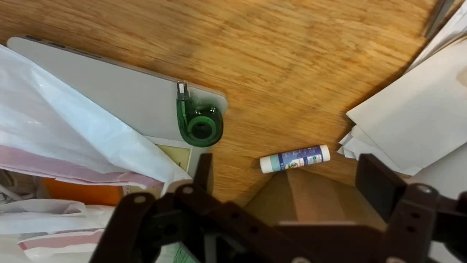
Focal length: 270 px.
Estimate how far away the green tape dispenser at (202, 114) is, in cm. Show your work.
Real size ≈ 4.8 cm
Opposite edges: (177, 114), (221, 114)
Size in the image = 221 - 177 = 44 px
Depth = focal length · real size / size in the image = 270 · 4.8 / 44 = 29.5 cm
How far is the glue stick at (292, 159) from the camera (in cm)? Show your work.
Real size ≈ 9.5 cm
Opposite edges: (260, 166), (329, 152)
Size in the image = √((329 - 260)² + (166 - 152)²) = 70 px
Depth = focal length · real size / size in the image = 270 · 9.5 / 70 = 36.6 cm
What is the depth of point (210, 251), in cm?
9.8
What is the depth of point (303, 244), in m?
0.085
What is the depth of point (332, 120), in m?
0.345
